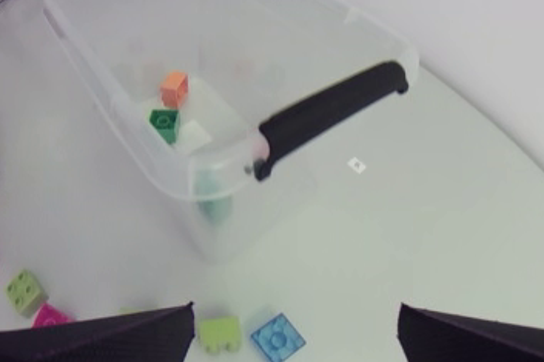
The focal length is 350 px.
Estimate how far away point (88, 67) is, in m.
0.16
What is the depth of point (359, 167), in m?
0.38
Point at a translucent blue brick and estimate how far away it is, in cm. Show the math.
Location: (278, 339)
Opposite edges: (265, 323), (290, 355)
Size in pixels = sqrt((290 - 265)^2 + (355 - 323)^2) = 41 px
True size: about 3.2 cm
Distance = focal length * true size / size in pixels = 350 * 3.2 / 41 = 27.3 cm
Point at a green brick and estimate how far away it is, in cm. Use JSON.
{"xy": [25, 290], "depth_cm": 23.5}
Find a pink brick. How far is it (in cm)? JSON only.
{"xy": [53, 313], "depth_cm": 23.3}
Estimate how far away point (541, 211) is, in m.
0.41
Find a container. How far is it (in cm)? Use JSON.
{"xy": [288, 59], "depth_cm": 29.3}
